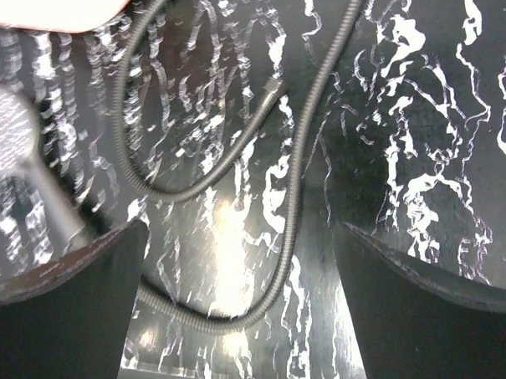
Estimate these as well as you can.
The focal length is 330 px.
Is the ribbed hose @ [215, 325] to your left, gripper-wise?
Yes

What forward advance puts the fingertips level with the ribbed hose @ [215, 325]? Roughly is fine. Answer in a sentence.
Along the tool axis, the ribbed hose @ [215, 325] sits beyond the tool tip by 3 centimetres.

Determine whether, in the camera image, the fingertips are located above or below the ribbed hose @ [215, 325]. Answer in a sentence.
The fingertips appear above the ribbed hose @ [215, 325] in the camera image.

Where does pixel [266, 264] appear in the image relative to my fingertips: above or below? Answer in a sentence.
Pixel [266, 264] appears below the fingertips in the image.

